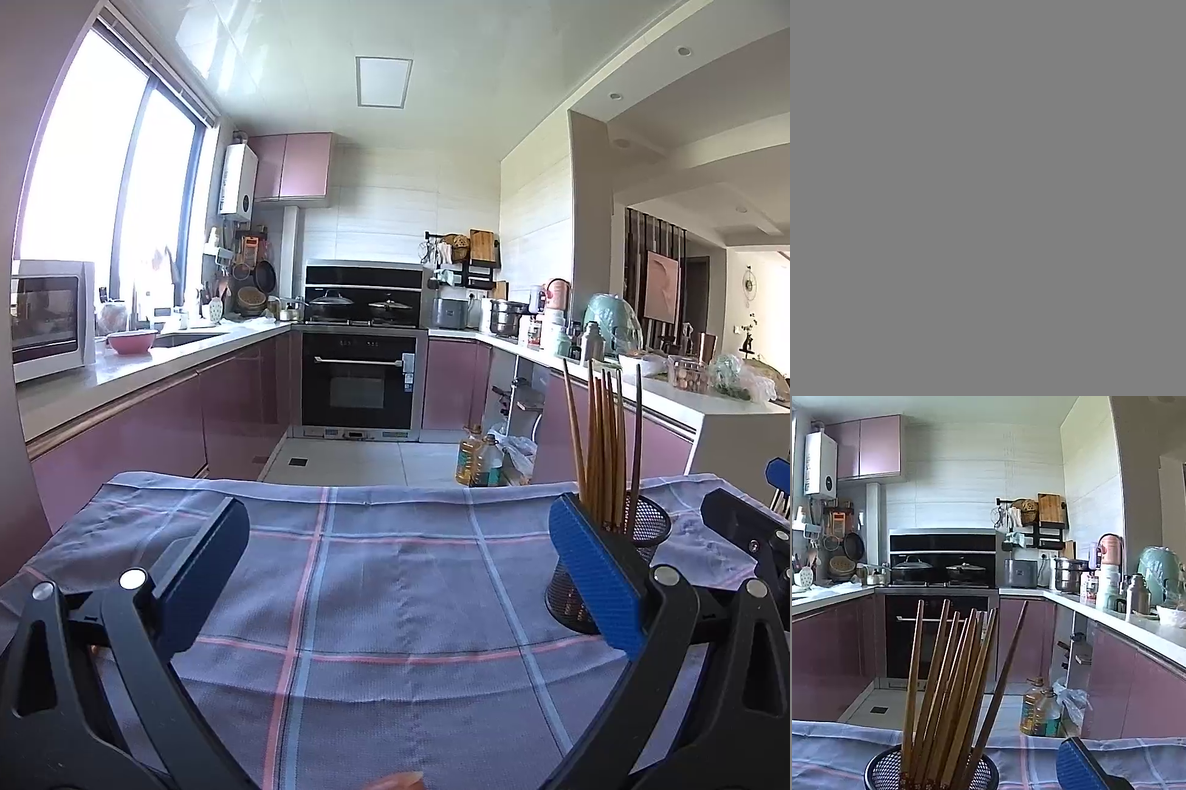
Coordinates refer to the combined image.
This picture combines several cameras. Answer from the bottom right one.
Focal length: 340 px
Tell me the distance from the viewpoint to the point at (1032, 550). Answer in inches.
I'd say 116.2 inches.

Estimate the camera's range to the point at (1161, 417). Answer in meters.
It's roughly 2.349 meters from the lens.

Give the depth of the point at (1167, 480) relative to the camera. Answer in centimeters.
Around 304.9 centimeters.

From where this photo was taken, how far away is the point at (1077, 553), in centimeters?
268.4 centimeters from the camera.

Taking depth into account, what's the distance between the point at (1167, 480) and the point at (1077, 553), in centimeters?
About 149.3 centimeters apart.

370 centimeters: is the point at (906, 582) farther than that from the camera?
no

